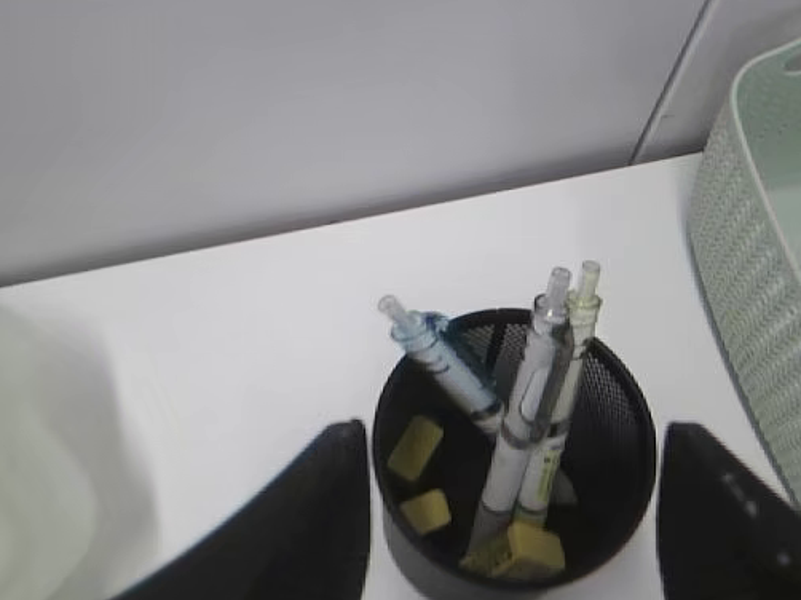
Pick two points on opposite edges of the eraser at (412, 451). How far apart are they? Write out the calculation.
Physical size ≈ 2.0 cm
Opposite edges: (398, 476), (431, 421)
Size in the image = √((431 - 398)² + (476 - 421)²) = 64 px
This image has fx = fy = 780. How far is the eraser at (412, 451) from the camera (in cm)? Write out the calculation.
Distance from the camera = focal length · physical size / size in the image = 780 · 2.0 / 64 = 24.4 cm
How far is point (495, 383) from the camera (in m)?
0.254
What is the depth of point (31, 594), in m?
0.247
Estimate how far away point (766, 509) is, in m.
0.090
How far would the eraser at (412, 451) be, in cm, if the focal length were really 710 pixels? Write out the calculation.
Distance from the camera = focal length · physical size / size in the image = 710 · 2.0 / 64 = 22.2 cm
